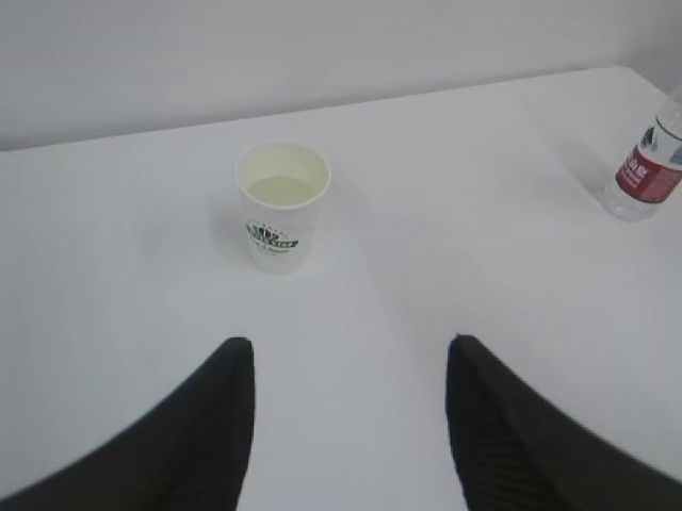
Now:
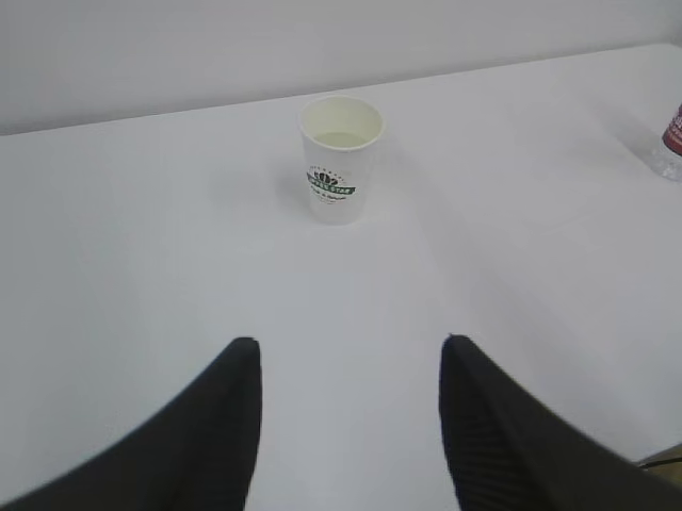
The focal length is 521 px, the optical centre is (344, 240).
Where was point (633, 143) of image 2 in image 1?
[588, 178]
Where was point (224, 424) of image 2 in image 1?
on the gripper
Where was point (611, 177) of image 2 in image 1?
[564, 217]
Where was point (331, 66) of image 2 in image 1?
[279, 89]
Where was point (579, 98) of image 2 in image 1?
[535, 126]
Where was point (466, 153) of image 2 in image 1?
[419, 190]
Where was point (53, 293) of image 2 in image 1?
out of view
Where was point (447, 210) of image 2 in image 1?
[397, 257]
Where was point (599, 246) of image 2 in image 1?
[551, 298]
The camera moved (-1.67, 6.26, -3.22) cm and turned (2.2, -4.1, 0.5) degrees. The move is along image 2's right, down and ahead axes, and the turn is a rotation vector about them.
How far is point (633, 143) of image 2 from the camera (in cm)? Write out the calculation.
Match in image 1: (588, 178)
Lens distortion: small
Corrected for the turn = (588, 178) rotated by (-2.2, 4.1, -0.5) degrees = (634, 194)
Parallax in y = 194 − 143 = 51 px
Pixels from centre = 194 − 240 = -46 px
Depth = (focal length × move down − pixels from centre × move ahead) / parallax = (521 × 6.26 − (-46) × (-3.22)) / 51 = (3261.46 − 148.12) / 51 = 3113.34 / 51 = 61.0 cm
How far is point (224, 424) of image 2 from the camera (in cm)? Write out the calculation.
Match in image 1: it moves with the camera, so can't triangulate
Depth by eye ≈ 8.6 cm
